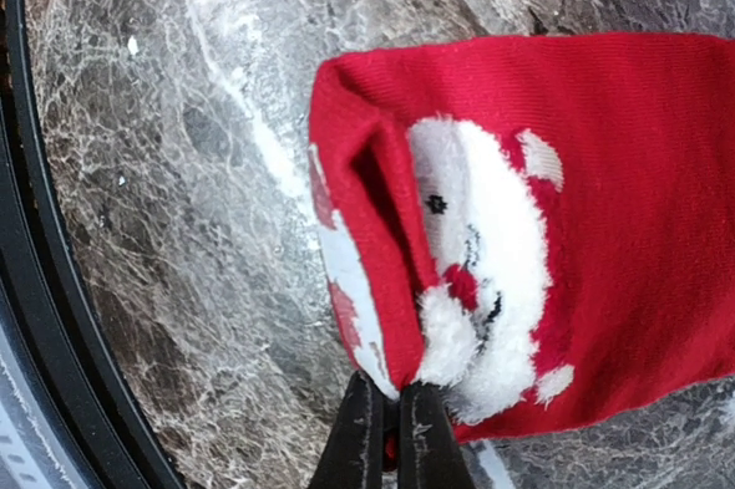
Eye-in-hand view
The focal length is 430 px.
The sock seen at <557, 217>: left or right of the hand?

right

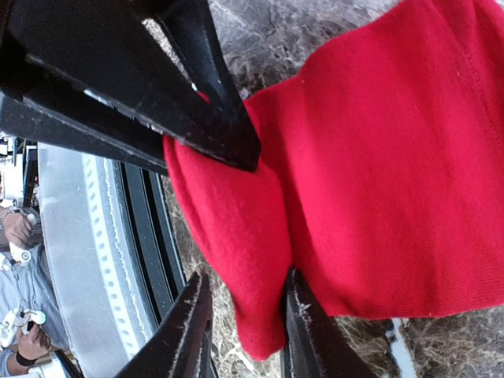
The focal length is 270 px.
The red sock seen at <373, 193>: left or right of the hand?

right

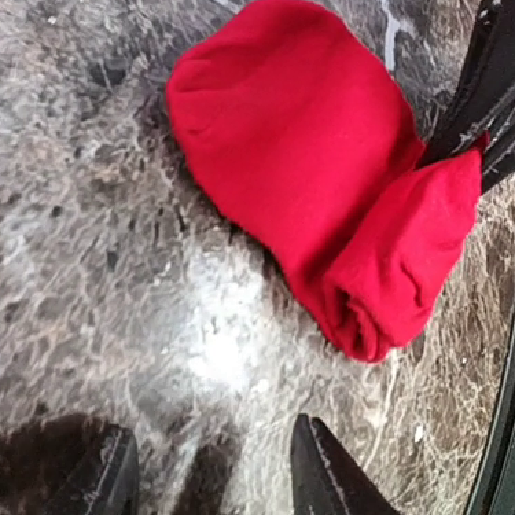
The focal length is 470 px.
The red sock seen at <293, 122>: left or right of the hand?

right

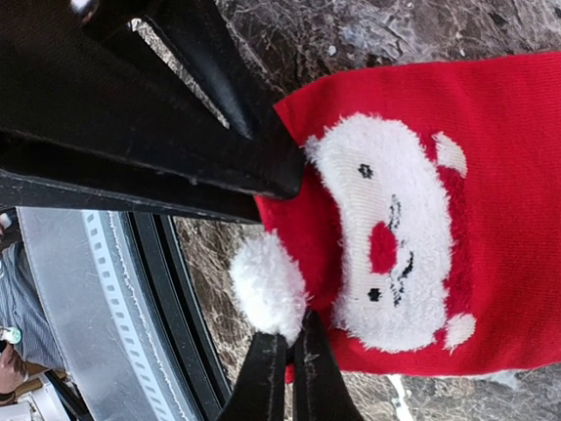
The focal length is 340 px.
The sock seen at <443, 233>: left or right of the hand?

right

